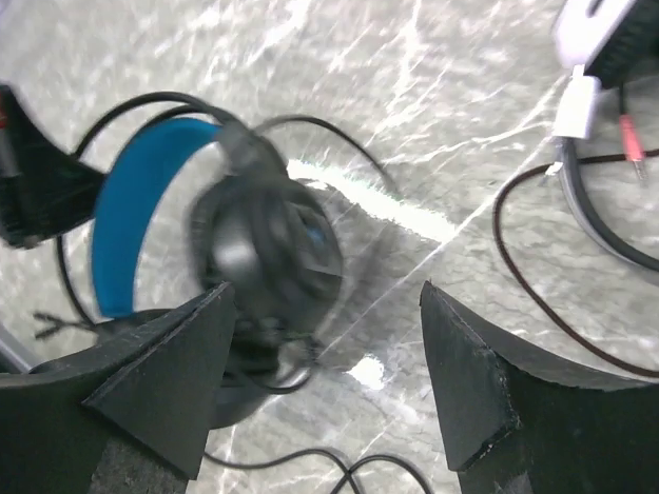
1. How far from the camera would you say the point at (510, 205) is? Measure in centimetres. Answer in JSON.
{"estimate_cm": 29.9}
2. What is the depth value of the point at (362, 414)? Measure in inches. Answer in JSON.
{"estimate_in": 12.7}
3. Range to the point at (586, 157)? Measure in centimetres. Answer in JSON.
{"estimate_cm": 28.3}
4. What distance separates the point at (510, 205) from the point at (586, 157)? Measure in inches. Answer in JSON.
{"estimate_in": 2.4}
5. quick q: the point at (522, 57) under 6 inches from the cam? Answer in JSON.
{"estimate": false}
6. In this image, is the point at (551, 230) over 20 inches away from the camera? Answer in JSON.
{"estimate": false}
